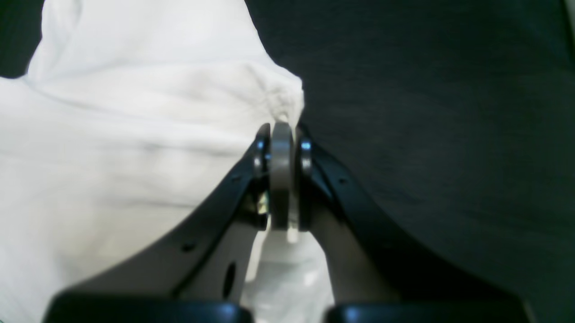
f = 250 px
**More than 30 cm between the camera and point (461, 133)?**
No.

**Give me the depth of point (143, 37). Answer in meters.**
Roughly 0.19 m.

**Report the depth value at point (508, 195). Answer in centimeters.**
Roughly 18 cm.

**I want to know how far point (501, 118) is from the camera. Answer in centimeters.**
Roughly 18 cm.

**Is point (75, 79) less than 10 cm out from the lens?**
No.

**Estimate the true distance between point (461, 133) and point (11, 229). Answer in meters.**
Roughly 0.35 m.

